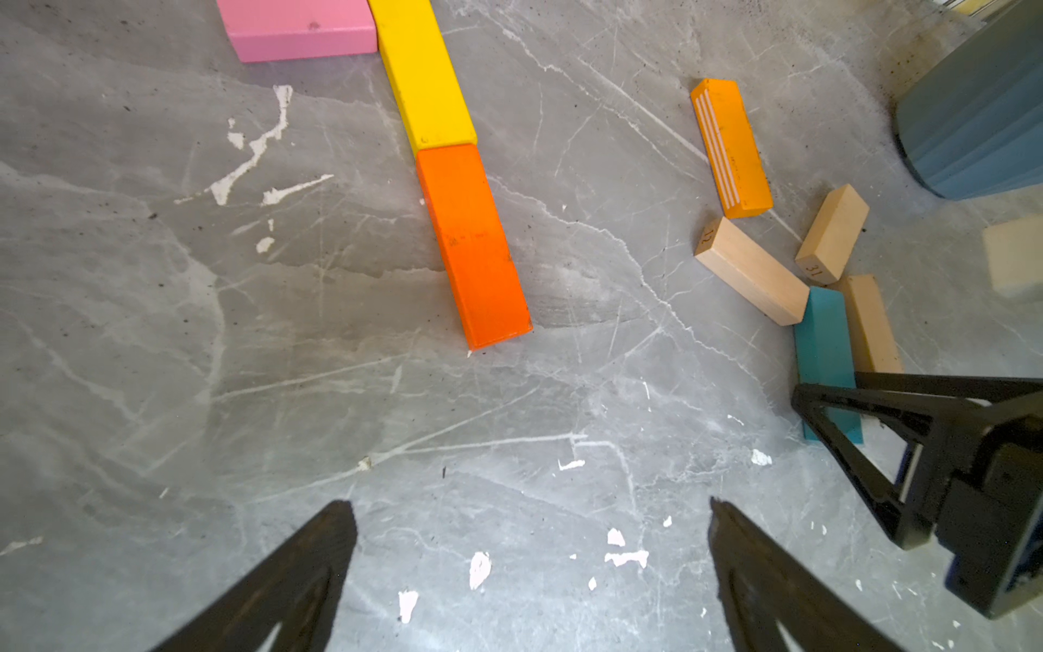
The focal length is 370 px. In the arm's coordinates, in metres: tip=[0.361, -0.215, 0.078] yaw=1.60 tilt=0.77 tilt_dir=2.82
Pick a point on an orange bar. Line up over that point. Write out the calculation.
Orange bar: at (473, 243)
Spot straight below the gripper: (473, 478)
Error right in the picture ≈ -0.006 m
Error up in the picture ≈ 0.096 m
Picture right, in the arm's axes = (cos(yaw), sin(yaw)) = (cos(1.60), sin(1.60)) = (-0.029, 1.000)
Picture up, in the arm's axes = (-sin(yaw), cos(yaw)) = (-1.000, -0.029)
Move = error right × picture right + error up × picture up = -0.006 × (-0.029, 1.000) + 0.096 × (-1.000, -0.029) = (-0.096, -0.009) m
New position = tip + move = (0.361, -0.215) + (-0.096, -0.009) = (0.265, -0.224) m
Length of the move = √((-0.096)² + (-0.009)²) = 0.096 m
Already lined up (within 0.02 m)? 0.096 ≥ 0.02, so no
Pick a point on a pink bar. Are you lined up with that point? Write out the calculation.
Pink bar: at (299, 27)
Spot straight below the gripper: (473, 478)
Error right in the picture ≈ -0.087 m
Error up in the picture ≈ 0.180 m
Picture right, in the arm's axes = (cos(yaw), sin(yaw)) = (cos(1.60), sin(1.60)) = (-0.029, 1.000)
Picture up, in the arm's axes = (-sin(yaw), cos(yaw)) = (-1.000, -0.029)
Move = error right × picture right + error up × picture up = -0.087 × (-0.029, 1.000) + 0.180 × (-1.000, -0.029) = (-0.177, -0.092) m
New position = tip + move = (0.361, -0.215) + (-0.177, -0.092) = (0.184, -0.307) m
Length of the move = √((-0.177)² + (-0.092)²) = 0.199 m
Lined up (within 0.02 m)? 0.199 ≥ 0.02, so no
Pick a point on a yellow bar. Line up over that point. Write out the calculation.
Yellow bar: at (426, 73)
Spot straight below the gripper: (473, 478)
Error right in the picture ≈ -0.032 m
Error up in the picture ≈ 0.174 m
Picture right, in the arm's axes = (cos(yaw), sin(yaw)) = (cos(1.60), sin(1.60)) = (-0.029, 1.000)
Picture up, in the arm's axes = (-sin(yaw), cos(yaw)) = (-1.000, -0.029)
Move = error right × picture right + error up × picture up = -0.032 × (-0.029, 1.000) + 0.174 × (-1.000, -0.029) = (-0.173, -0.037) m
New position = tip + move = (0.361, -0.215) + (-0.173, -0.037) = (0.188, -0.252) m
Length of the move = √((-0.173)² + (-0.037)²) = 0.177 m
Already lined up (within 0.02 m)? 0.177 ≥ 0.02, so no
